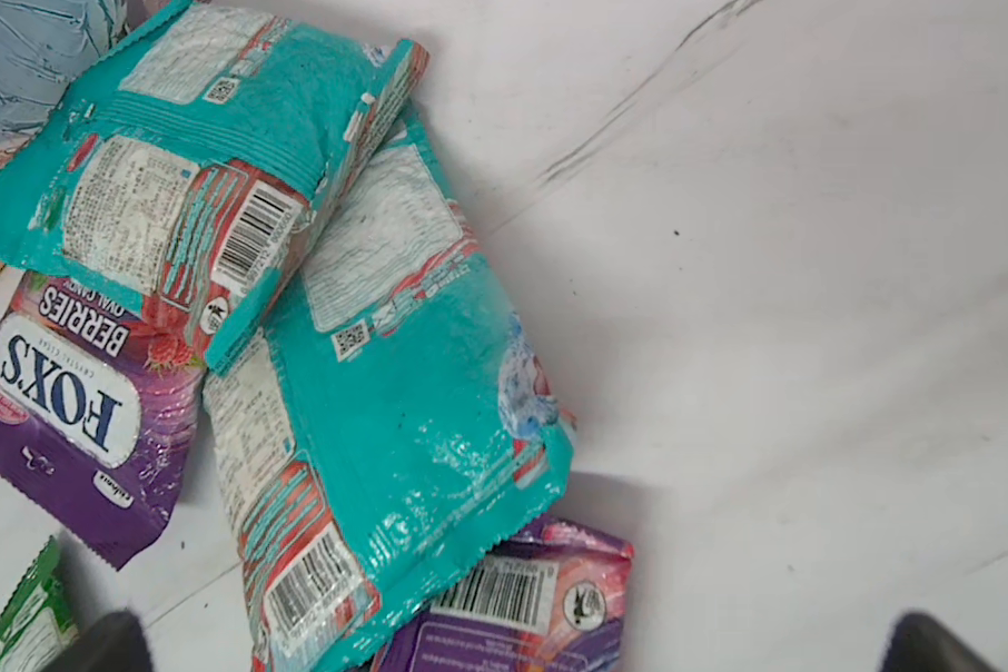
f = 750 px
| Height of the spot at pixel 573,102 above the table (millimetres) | 0 |
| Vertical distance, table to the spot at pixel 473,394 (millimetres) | 45 |
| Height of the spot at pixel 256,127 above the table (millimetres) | 47 |
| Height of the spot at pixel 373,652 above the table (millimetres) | 33 |
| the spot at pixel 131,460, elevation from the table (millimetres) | 23 |
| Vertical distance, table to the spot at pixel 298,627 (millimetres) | 43 |
